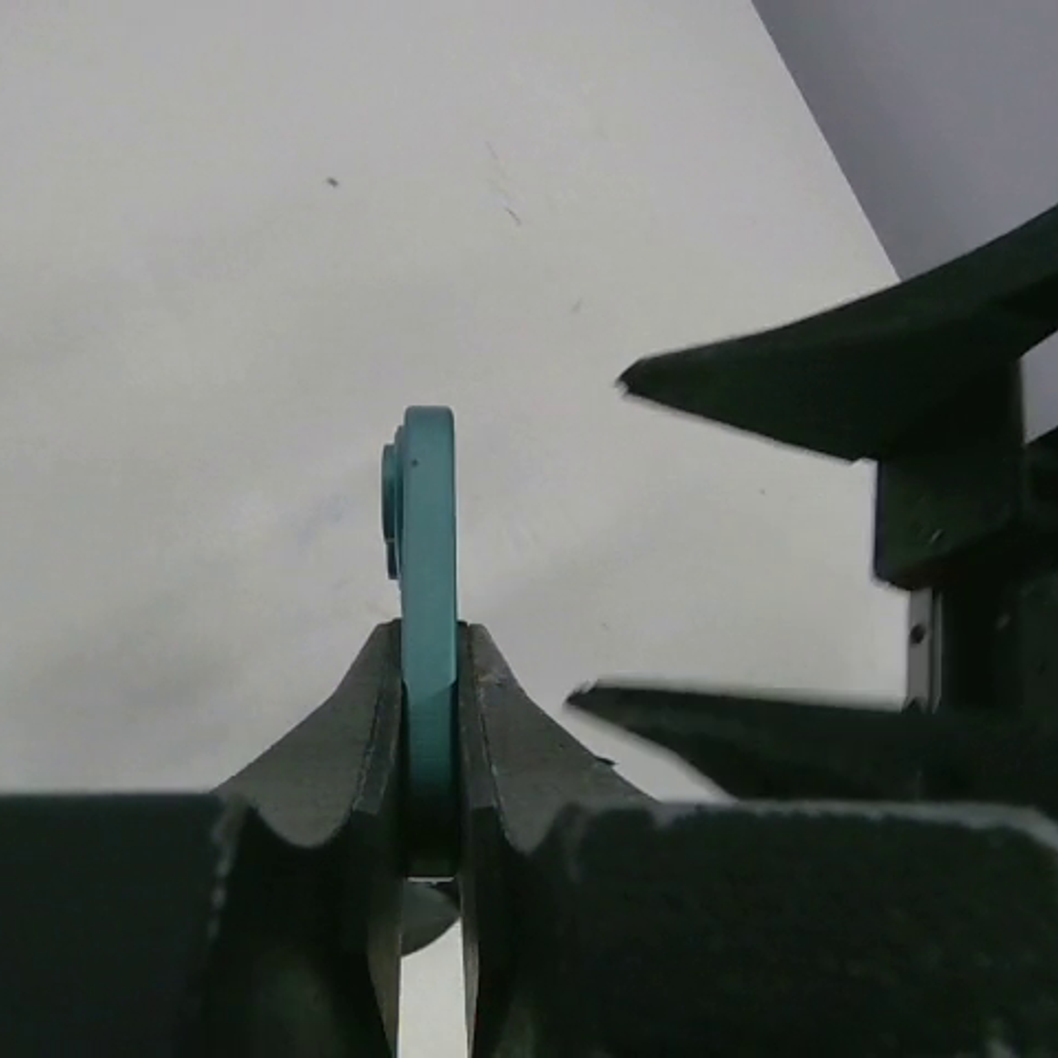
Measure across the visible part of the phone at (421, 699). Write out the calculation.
Real span ≈ 6.6 cm
Edges: (417, 406), (424, 876)
Span in pixels = √((424 - 417)² + (876 - 406)²) = 470 px
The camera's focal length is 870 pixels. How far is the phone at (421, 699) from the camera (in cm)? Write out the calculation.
Depth = focal length · real span / span in pixels = 870 · 6.6 / 470 = 12.2 cm
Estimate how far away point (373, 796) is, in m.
0.078
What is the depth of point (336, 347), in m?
0.478
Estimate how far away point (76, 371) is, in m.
0.425
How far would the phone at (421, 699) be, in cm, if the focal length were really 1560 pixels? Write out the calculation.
Depth = focal length · real span / span in pixels = 1560 · 6.6 / 470 = 21.9 cm
